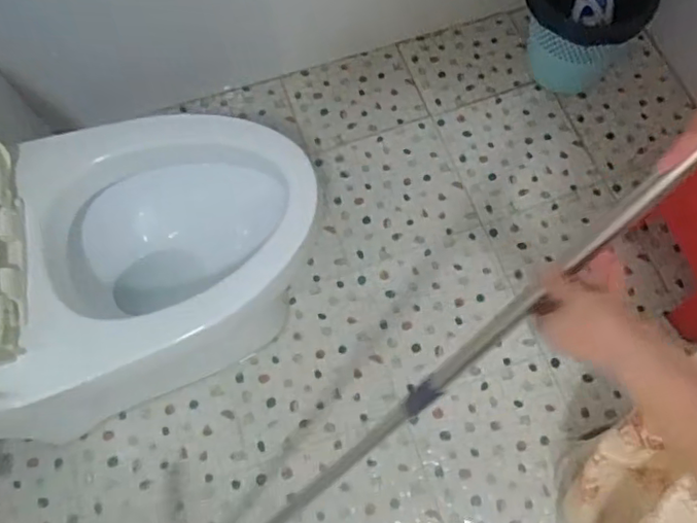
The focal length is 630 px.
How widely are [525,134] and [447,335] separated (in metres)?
0.511

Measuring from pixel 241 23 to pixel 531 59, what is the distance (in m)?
0.685

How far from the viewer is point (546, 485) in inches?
44.56

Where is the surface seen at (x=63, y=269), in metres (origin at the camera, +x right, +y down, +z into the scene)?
(-0.461, 0.010, 1.075)

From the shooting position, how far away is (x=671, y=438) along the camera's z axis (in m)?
0.378

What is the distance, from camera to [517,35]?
4.887ft

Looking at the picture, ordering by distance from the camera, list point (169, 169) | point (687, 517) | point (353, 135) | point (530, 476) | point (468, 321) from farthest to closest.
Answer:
point (353, 135), point (468, 321), point (530, 476), point (169, 169), point (687, 517)

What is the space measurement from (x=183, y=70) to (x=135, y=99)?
130mm

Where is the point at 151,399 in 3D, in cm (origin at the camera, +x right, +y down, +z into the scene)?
(-36.9, 26.0, 125.3)

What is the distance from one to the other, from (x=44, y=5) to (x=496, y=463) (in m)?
1.153

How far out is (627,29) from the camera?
123.0 centimetres

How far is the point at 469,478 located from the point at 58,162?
869mm

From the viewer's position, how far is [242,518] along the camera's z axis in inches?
45.89

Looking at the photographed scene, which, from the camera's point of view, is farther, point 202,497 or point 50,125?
point 50,125

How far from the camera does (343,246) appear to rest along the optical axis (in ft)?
4.386

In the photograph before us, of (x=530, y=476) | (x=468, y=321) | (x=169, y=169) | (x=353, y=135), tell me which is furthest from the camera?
(x=353, y=135)

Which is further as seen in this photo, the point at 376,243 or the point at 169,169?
the point at 376,243

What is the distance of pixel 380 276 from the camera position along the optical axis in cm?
131.0

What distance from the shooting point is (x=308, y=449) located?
3.937 ft

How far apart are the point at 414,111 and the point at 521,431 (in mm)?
736

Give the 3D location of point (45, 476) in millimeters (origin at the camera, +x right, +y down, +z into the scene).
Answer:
(-542, 385, 1220)

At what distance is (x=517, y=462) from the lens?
1.149 m

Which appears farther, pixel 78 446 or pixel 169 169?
pixel 78 446
